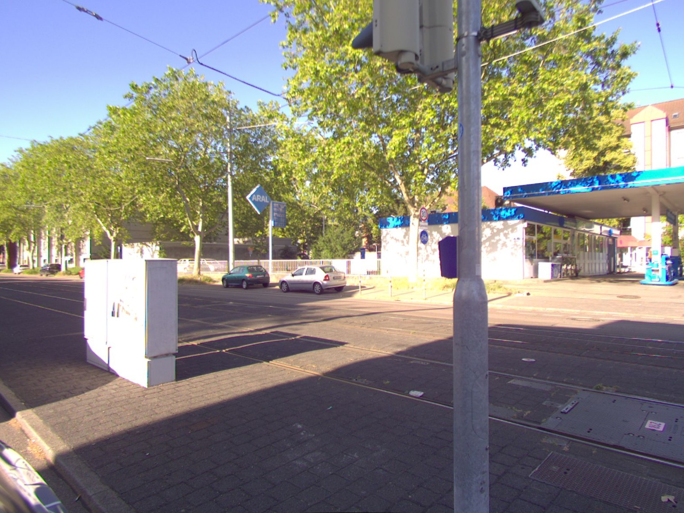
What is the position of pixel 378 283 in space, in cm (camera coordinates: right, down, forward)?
(207, 150, 2404)

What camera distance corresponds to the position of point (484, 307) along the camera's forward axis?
50.3 ft

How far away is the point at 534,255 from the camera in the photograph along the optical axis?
24.2 metres

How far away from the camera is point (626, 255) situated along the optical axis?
4886 centimetres

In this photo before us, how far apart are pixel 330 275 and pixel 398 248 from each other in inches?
325

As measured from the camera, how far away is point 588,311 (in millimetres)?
13068

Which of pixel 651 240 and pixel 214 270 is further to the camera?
pixel 651 240

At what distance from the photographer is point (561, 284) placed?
70.1 feet

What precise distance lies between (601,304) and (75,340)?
595 inches

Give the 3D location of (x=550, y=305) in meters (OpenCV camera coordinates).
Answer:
(7.17, 1.65, 14.40)

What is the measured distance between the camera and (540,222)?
2424cm

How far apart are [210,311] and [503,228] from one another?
16.9m

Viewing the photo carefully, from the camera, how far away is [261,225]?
174ft

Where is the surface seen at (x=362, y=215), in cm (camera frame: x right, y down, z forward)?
(298, -579, 6155)

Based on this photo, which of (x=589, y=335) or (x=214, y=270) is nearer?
(x=589, y=335)

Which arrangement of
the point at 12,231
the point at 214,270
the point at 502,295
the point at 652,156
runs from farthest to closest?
the point at 12,231 > the point at 652,156 > the point at 214,270 > the point at 502,295

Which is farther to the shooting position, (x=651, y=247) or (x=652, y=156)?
(x=652, y=156)

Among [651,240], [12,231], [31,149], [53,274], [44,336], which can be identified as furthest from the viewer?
[12,231]

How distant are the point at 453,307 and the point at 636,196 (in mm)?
14737

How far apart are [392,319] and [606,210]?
24.9 m

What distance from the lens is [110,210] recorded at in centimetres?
4232

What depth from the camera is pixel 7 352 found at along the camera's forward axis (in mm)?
6990

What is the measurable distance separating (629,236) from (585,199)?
31.3 m
